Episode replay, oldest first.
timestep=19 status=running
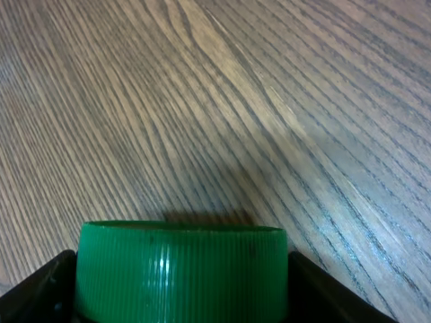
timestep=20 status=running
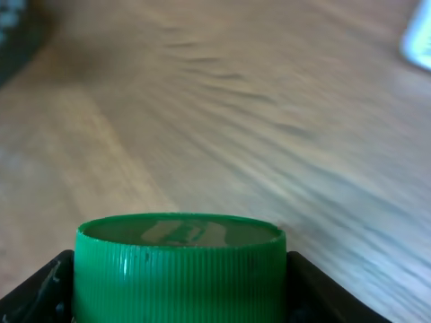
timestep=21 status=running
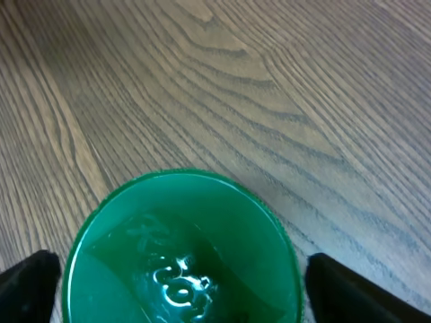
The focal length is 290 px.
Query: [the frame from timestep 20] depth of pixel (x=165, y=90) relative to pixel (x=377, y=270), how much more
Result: Pixel (x=165, y=90) is 87 millimetres farther back.
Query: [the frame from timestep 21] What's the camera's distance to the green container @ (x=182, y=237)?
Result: Close to 84 millimetres.
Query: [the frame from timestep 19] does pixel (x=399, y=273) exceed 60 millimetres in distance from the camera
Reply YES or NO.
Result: YES
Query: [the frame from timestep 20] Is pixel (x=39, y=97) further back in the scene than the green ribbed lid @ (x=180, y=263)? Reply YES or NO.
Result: YES
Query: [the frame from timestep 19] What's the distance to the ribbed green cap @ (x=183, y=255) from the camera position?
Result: It's about 63 millimetres away.
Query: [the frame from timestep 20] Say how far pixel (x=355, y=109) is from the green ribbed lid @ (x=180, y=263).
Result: Roughly 203 millimetres in a straight line.
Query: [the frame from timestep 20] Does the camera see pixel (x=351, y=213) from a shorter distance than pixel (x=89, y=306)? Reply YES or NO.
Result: NO
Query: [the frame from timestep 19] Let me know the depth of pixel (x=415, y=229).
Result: Pixel (x=415, y=229) sits about 118 millimetres away.
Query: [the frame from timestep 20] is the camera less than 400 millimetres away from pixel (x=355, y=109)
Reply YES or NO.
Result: YES
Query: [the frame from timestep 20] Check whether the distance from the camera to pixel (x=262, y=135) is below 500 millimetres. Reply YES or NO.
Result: YES
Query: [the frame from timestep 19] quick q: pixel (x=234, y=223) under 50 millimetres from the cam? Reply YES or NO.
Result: NO
